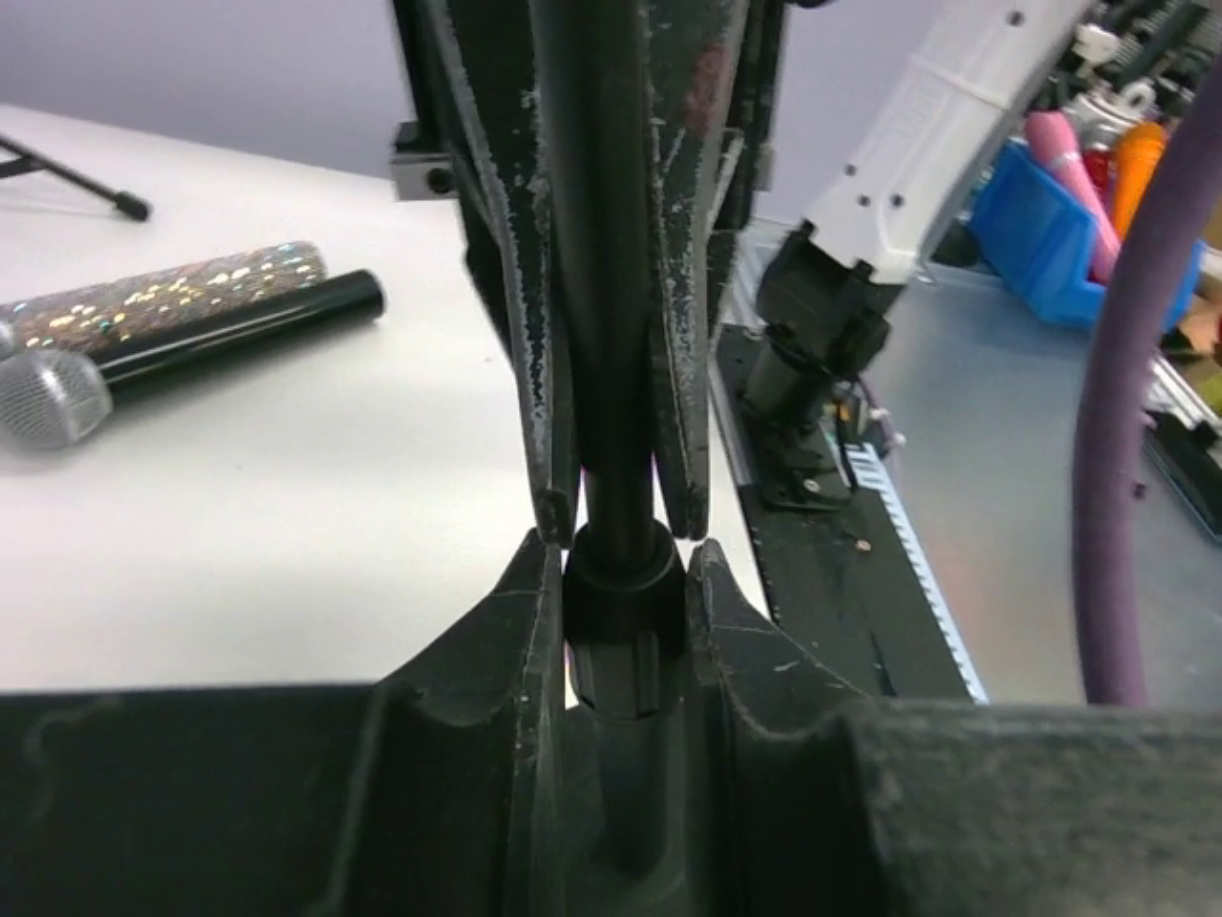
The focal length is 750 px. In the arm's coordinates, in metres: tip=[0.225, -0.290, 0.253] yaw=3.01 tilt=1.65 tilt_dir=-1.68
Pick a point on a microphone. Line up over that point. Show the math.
Microphone: pixel (58, 392)
Going straight down, the gripper lands at: (625, 555)
Offset right in the image ≈ -0.253 m
Offset up in the image ≈ 0.189 m
Image right, in the arm's axes = (cos(yaw), sin(yaw)) = (cos(3.01), sin(3.01)) = (-0.991, 0.131)
Image up, in the arm's axes = (-sin(yaw), cos(yaw)) = (-0.131, -0.991)
Move = offset right · image right + offset up · image up = -0.253 · (-0.991, 0.131) + 0.189 · (-0.131, -0.991) = (0.226, -0.220) m
Target = tip + move = (0.225, -0.290) + (0.226, -0.220) = (0.451, -0.510) m
Length of the move = √(0.226² + (-0.220)²) = 0.315 m
Lined up before the move (within 0.02 m)? 0.315 ≥ 0.02, so no
